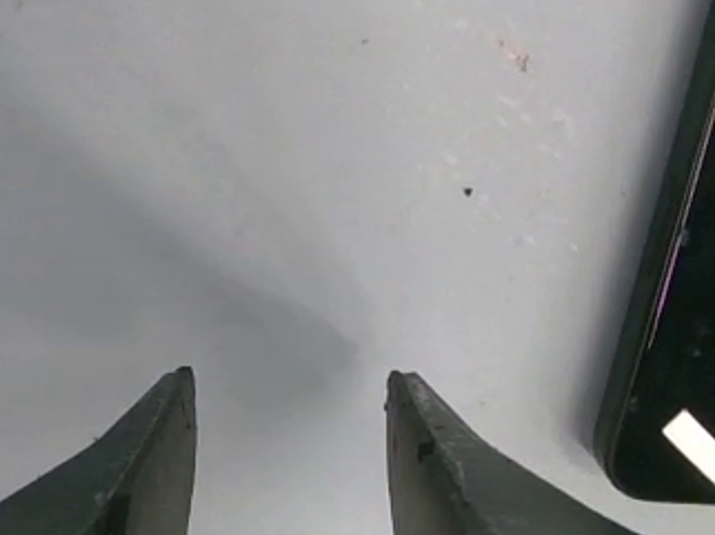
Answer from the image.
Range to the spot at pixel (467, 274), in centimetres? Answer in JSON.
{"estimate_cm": 16.0}
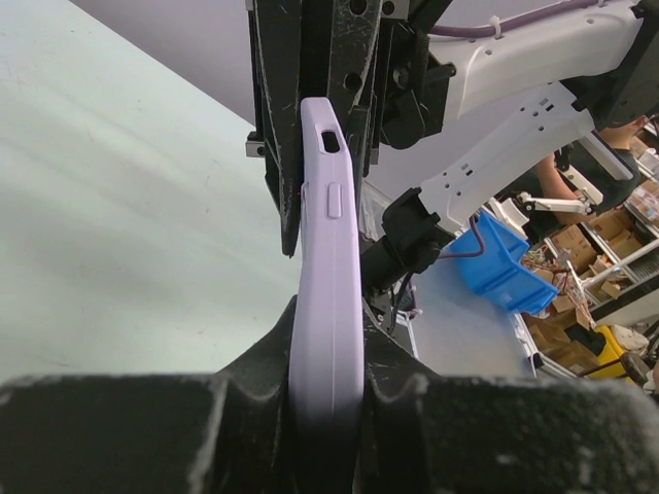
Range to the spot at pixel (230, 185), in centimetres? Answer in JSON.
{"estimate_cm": 52.7}
